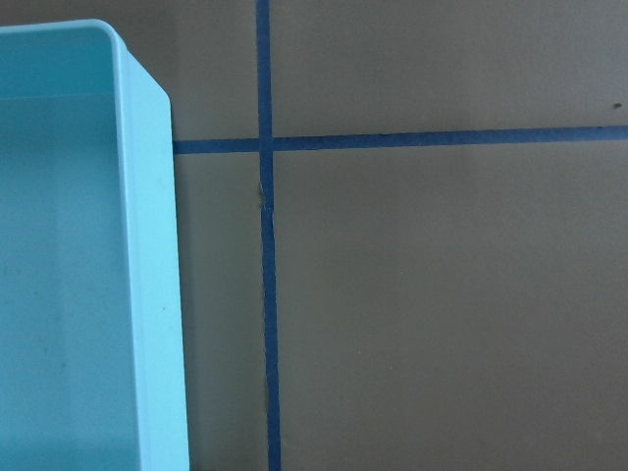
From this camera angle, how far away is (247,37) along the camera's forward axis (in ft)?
1.125

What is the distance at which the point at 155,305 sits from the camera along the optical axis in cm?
28.5

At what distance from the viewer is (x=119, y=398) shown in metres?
0.354

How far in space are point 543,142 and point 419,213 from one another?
0.106 m

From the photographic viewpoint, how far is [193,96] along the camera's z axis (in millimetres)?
346

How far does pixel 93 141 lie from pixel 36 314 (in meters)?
0.142

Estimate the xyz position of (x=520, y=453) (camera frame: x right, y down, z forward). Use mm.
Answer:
(160, 171, 352)

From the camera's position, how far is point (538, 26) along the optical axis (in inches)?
13.22

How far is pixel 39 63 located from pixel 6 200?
4.67 inches

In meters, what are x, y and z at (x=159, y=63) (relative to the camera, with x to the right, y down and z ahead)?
(-0.119, -0.130, 0.346)

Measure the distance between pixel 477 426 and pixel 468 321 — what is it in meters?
0.083

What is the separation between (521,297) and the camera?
34.6 centimetres

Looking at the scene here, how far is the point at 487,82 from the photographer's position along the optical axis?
339mm

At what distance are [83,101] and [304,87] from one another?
169mm

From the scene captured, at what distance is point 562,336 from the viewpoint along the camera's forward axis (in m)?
0.347

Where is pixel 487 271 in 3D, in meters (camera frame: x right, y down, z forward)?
(0.131, 0.028, 0.346)

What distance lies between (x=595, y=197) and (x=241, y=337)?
28.9 centimetres

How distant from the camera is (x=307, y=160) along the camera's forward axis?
1.136 feet
